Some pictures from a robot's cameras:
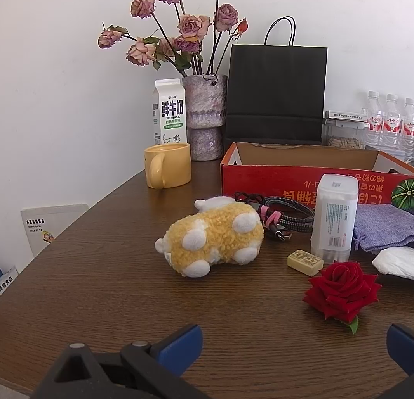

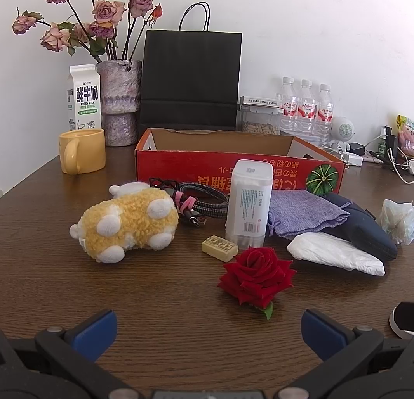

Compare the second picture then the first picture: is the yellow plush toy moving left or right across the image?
right
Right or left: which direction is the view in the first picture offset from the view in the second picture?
left
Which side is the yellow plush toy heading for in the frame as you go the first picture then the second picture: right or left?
left
